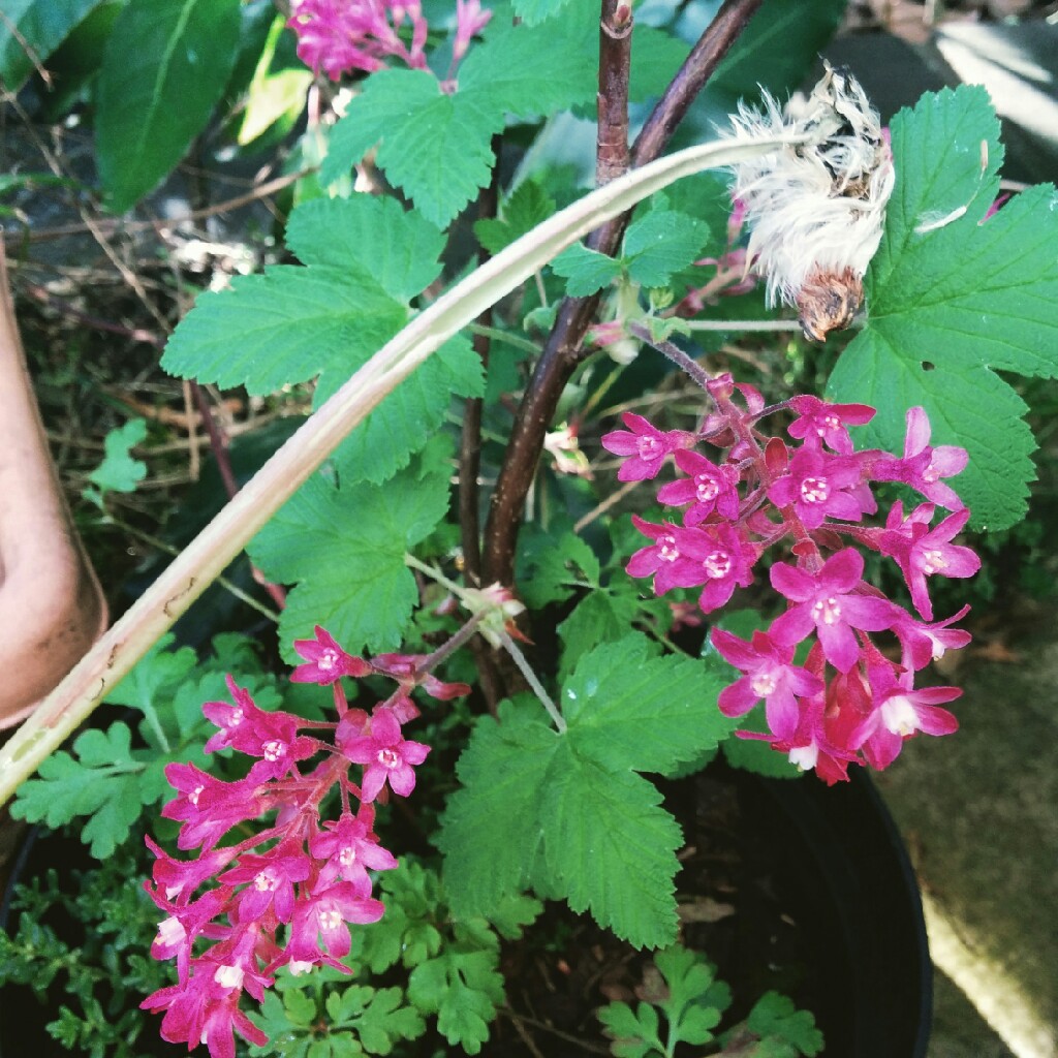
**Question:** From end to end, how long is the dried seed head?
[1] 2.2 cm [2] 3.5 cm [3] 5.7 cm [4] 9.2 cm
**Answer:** [2]

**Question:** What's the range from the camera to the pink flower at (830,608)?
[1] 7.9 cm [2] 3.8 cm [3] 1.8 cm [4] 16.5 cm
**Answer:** [4]

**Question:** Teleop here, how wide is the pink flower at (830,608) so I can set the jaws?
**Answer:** 1.6 cm.

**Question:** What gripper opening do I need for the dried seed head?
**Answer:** 2.0 cm.

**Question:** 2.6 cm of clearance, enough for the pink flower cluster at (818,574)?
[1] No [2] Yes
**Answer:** [1]

